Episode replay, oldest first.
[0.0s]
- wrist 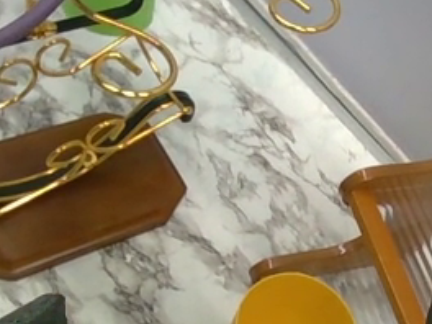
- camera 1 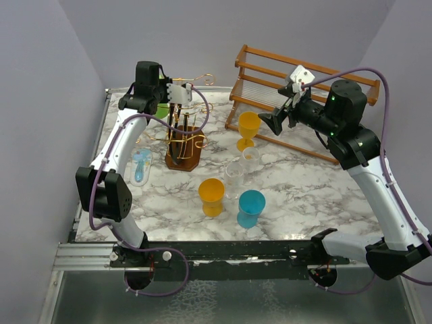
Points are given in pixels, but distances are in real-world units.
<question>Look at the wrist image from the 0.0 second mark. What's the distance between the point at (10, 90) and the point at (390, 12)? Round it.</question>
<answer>Approx. 0.40 meters</answer>
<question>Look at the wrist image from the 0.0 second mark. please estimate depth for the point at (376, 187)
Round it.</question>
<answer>Approx. 0.49 meters</answer>
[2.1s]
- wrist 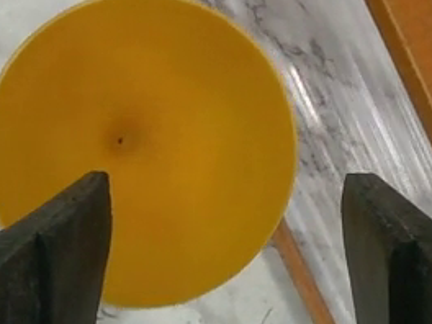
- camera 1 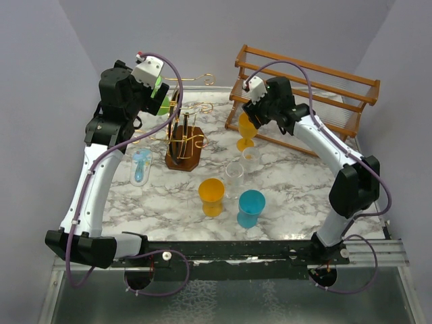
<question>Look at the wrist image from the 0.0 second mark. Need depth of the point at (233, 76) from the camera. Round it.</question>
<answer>Approx. 0.76 meters</answer>
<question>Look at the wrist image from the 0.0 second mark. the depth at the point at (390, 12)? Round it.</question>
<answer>Approx. 0.69 meters</answer>
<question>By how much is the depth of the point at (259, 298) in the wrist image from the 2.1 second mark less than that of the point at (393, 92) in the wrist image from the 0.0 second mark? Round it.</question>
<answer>0.38 meters</answer>
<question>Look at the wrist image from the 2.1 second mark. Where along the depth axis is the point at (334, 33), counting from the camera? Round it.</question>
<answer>Approx. 0.35 meters</answer>
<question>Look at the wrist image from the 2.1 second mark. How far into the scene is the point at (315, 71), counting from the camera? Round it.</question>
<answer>Approx. 0.35 meters</answer>
